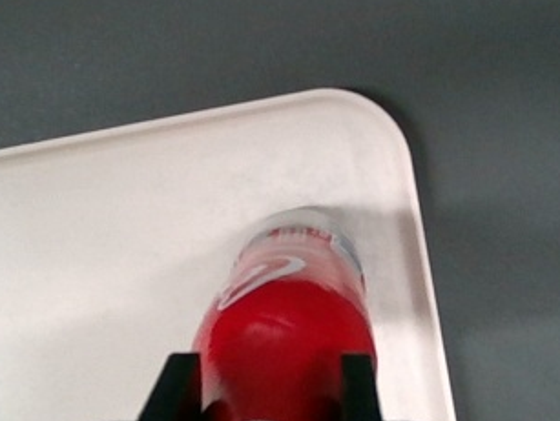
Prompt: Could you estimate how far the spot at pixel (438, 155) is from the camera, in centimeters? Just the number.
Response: 28.6

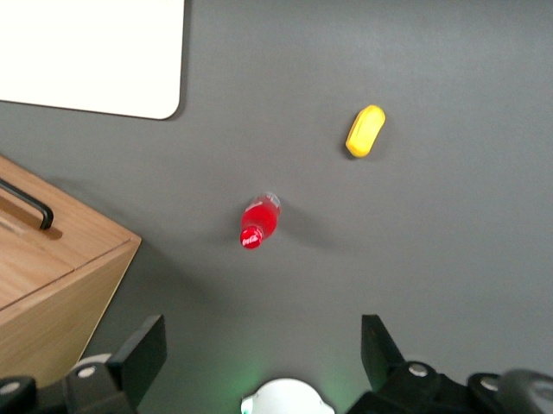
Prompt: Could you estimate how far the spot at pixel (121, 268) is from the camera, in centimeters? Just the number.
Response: 58.4

